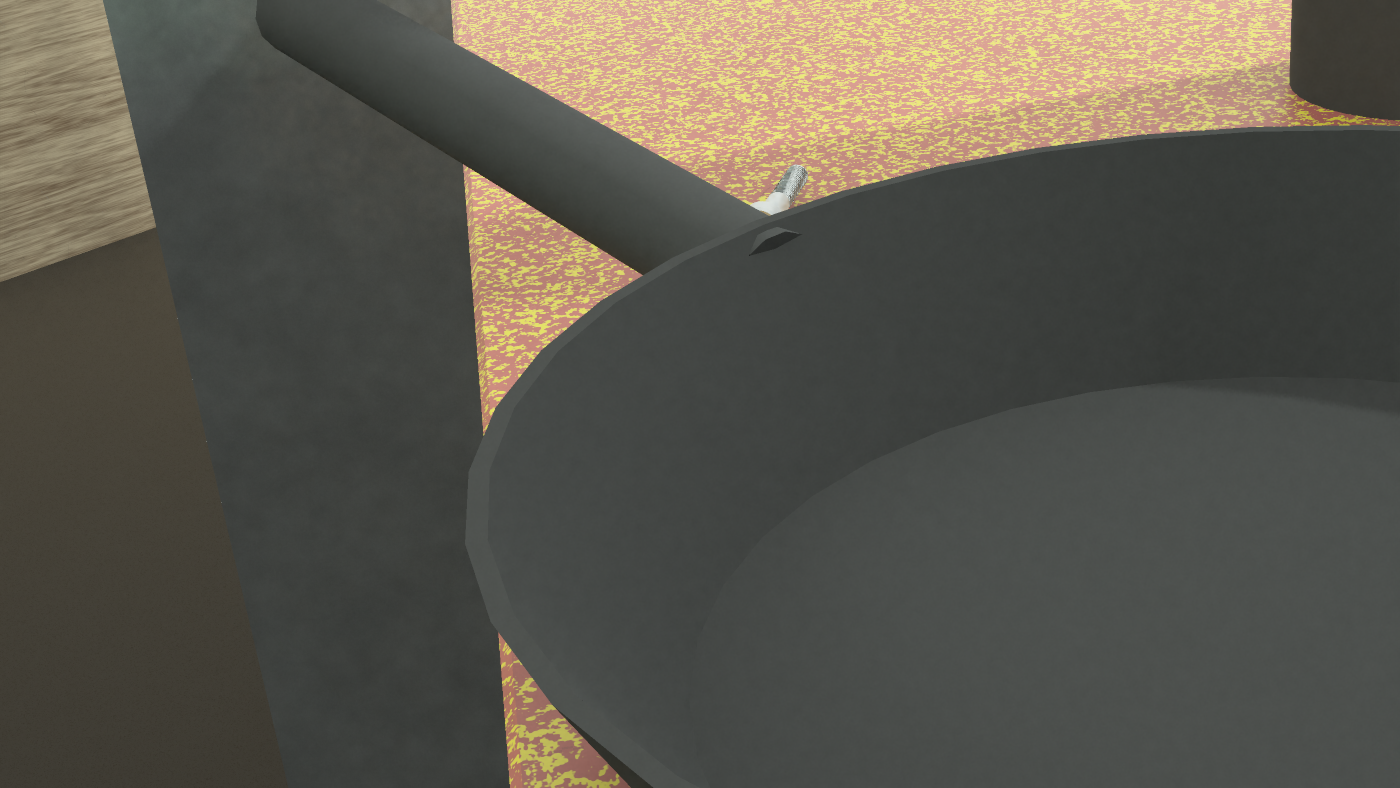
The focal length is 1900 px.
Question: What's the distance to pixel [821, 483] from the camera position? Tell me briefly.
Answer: 13.4in or so.

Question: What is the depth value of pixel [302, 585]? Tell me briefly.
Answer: 57.7in.

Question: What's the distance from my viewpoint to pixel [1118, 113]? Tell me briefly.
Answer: I'd estimate 20.9in.

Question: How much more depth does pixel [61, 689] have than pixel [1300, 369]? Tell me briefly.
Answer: I'd say 61.1in.

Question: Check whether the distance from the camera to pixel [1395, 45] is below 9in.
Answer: No.

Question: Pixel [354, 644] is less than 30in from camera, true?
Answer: No.

